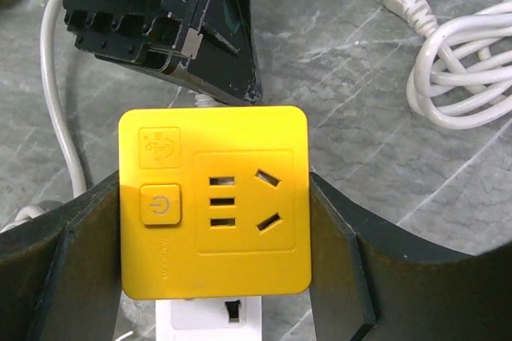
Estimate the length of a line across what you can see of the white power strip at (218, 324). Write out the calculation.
Physical span ≈ 5.4 cm
Endpoints: (156, 324), (261, 324)
Apparent span = 261 − 156 = 105 px
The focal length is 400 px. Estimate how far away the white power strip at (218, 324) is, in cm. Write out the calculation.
Depth = focal length × physical span / apparent span = 400 × 5.4 / 105 = 20.6 cm
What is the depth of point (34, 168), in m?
0.235
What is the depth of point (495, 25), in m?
0.226
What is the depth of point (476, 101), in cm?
21.9
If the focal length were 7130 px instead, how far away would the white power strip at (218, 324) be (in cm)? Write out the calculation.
Depth = focal length × physical span / apparent span = 7130 × 5.4 / 105 = 366.7 cm
